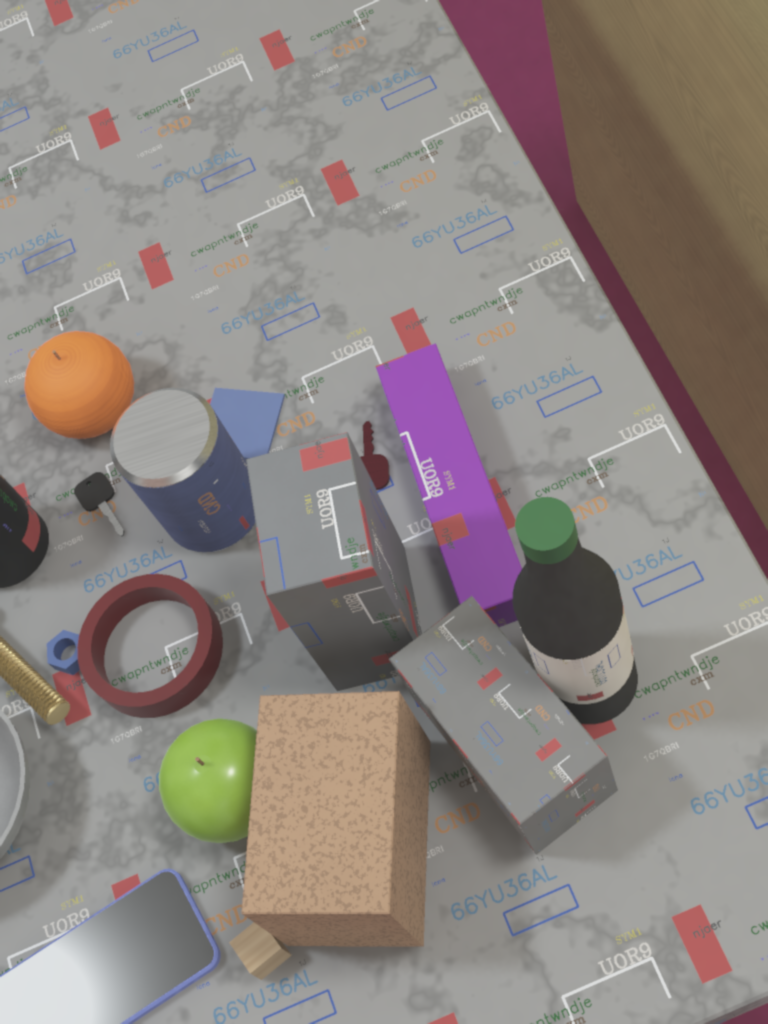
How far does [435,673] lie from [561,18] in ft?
3.266

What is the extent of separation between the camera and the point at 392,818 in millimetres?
858

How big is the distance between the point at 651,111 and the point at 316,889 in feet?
2.974

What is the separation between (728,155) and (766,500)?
0.536m

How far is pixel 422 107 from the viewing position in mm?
1210

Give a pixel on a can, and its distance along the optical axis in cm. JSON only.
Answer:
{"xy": [185, 469], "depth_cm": 97.7}

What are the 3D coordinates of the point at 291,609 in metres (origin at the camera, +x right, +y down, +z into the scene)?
(-0.054, 0.056, 0.884)

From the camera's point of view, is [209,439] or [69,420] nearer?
[209,439]

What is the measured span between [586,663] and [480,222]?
0.418m

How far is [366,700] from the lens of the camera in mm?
893

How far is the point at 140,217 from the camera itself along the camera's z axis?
1.224 meters

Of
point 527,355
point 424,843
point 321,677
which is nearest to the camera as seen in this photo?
point 424,843

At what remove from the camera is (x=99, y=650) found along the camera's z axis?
104.7 centimetres

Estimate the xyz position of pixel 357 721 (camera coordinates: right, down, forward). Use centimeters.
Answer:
(-1.5, 12.2, 88.8)

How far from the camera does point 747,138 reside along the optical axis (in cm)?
121.5

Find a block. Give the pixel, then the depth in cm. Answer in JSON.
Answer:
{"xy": [259, 950], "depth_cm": 91.7}

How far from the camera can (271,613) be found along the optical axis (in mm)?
1042

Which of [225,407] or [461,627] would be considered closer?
[461,627]

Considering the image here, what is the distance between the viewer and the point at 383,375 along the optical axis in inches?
41.83
